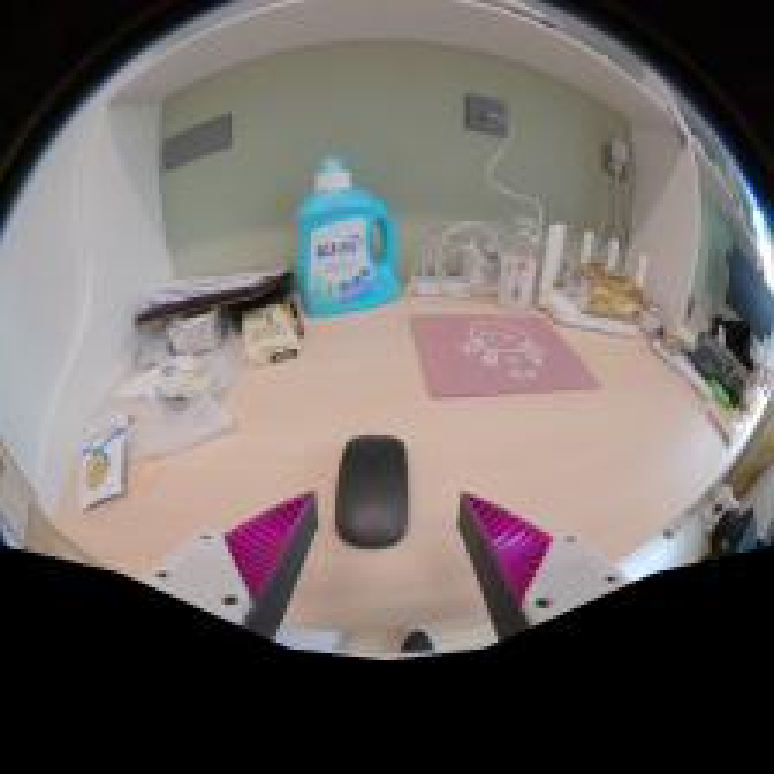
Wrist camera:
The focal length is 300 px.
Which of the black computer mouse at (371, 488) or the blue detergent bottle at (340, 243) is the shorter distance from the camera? the black computer mouse
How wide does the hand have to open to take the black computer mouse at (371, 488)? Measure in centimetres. about 5.4 centimetres
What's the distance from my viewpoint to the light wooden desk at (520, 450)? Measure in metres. about 0.281 metres
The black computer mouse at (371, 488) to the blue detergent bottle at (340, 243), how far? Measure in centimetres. about 38.0 centimetres
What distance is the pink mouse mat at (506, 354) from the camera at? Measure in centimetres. about 41.4 centimetres
